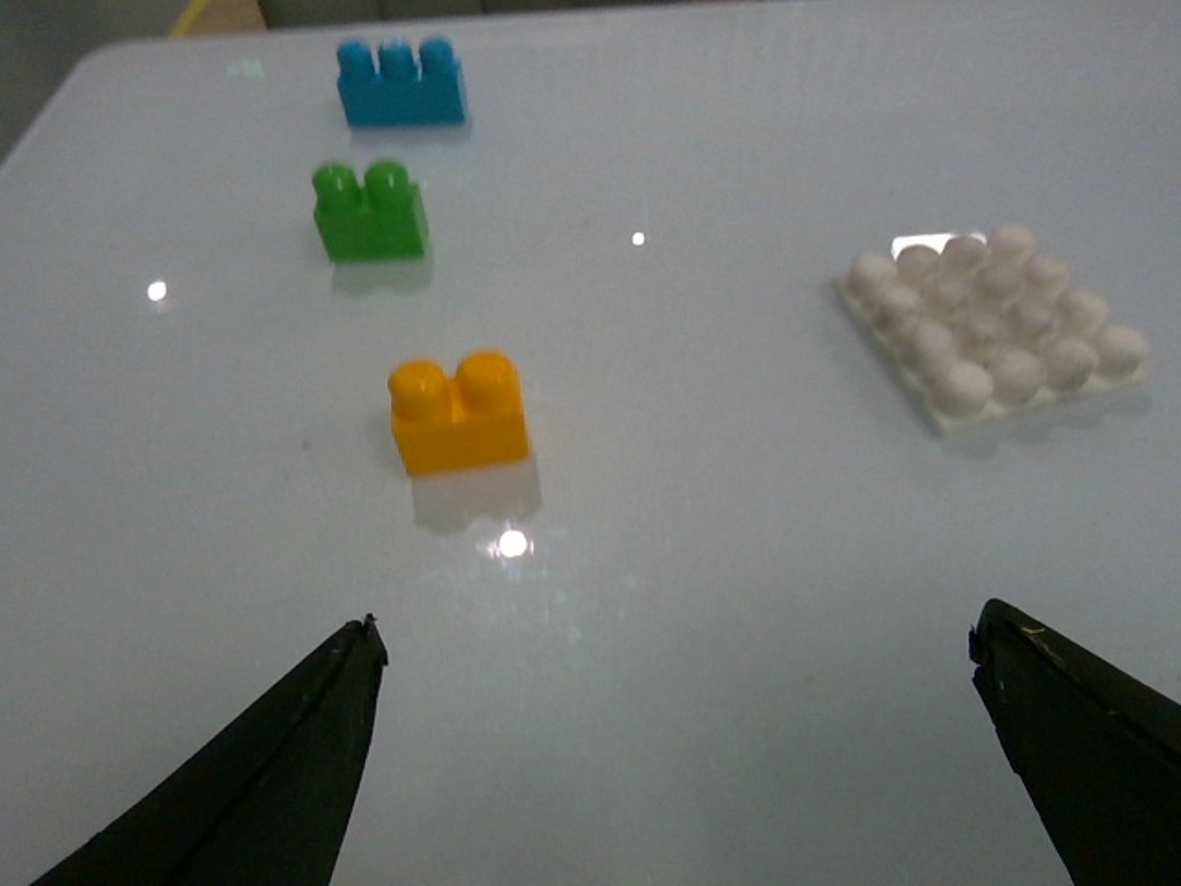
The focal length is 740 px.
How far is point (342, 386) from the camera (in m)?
0.420
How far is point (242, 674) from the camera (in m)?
0.314
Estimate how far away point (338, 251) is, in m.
0.481
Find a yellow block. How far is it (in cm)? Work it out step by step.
Pixel: (456, 423)
Endpoints: (392, 421), (520, 404)
Size in the image = sqrt((520 - 392)^2 + (421 - 404)^2) = 129 px
Real size: about 6.1 cm
Depth = focal length * real size / size in the image = 740 * 6.1 / 129 = 35.0 cm
